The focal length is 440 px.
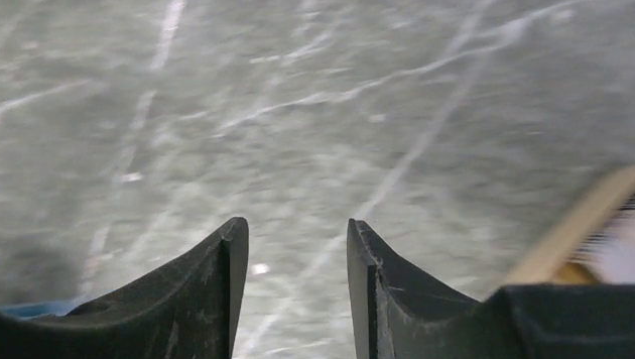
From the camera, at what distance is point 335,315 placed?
29.8 cm

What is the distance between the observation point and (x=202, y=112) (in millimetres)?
309

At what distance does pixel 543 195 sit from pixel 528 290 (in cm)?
28.7

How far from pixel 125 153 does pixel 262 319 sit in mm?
153

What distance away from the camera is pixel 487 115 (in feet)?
0.963

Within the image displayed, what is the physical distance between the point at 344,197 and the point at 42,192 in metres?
0.220

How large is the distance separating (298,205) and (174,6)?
0.554ft

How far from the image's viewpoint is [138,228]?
0.310 m

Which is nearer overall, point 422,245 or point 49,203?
point 422,245

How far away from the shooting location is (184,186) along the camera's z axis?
308 mm

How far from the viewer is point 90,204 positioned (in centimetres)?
31.3

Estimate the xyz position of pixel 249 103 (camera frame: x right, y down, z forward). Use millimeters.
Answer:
(-48, -54, 306)

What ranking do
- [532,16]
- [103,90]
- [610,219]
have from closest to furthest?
[610,219], [532,16], [103,90]

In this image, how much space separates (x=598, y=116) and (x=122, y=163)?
0.328 meters

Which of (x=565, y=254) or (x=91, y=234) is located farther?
(x=91, y=234)

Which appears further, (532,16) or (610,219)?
(532,16)

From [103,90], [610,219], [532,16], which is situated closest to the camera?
[610,219]

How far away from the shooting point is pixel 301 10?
305 millimetres

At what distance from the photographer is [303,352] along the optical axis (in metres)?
0.299

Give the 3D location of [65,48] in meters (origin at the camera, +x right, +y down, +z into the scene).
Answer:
(-0.187, -0.097, 0.318)

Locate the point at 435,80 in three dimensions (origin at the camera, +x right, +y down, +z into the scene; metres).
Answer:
(0.080, -0.068, 0.297)

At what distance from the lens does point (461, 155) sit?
0.965 feet

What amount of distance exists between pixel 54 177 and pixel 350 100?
8.72 inches
